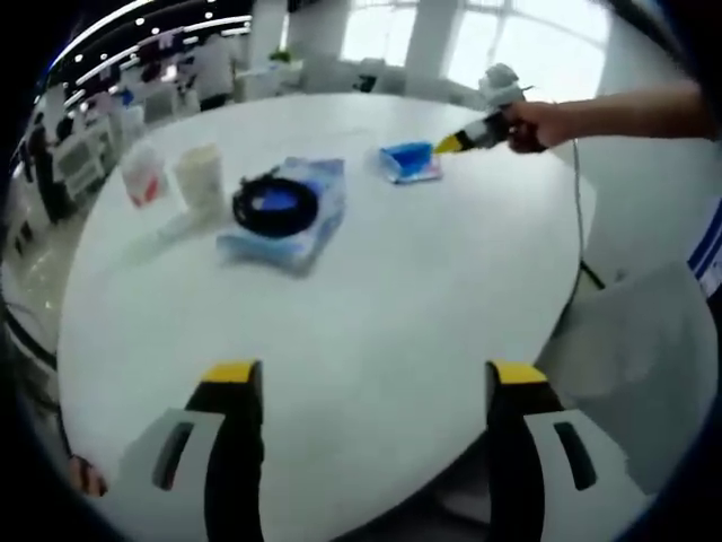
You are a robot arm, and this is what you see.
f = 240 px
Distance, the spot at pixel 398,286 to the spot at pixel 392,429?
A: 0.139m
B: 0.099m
A: 0.139m
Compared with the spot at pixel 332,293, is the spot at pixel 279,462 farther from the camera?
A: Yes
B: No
B: No
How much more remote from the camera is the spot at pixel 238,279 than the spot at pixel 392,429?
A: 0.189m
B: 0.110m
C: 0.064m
C: 0.064m
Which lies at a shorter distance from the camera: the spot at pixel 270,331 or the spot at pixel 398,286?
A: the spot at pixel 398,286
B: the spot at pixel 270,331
B: the spot at pixel 270,331
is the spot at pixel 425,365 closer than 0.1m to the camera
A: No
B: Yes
A: No
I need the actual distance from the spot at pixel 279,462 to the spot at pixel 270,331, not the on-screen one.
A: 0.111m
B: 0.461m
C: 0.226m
A: 0.111m
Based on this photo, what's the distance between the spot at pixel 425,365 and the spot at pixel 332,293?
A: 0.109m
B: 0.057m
A: 0.109m
